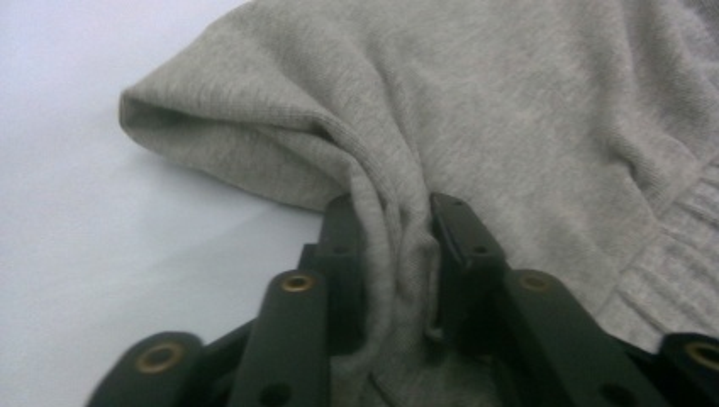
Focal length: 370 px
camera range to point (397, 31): 0.11 m.
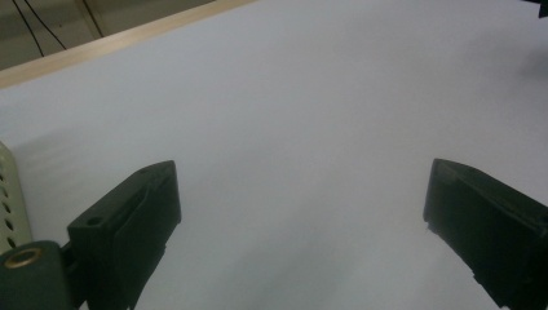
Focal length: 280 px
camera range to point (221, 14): 0.41 m.
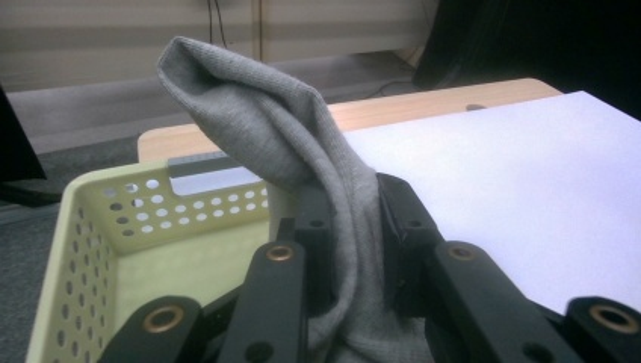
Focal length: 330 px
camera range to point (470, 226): 0.35 m.
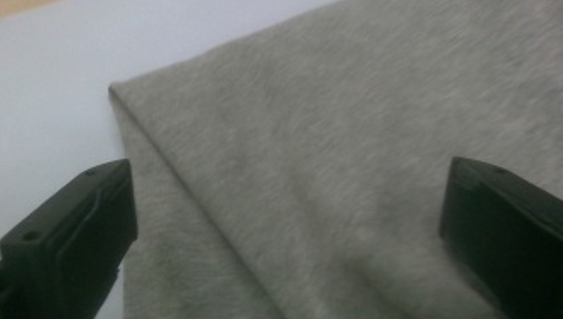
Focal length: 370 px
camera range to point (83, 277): 0.07 m.
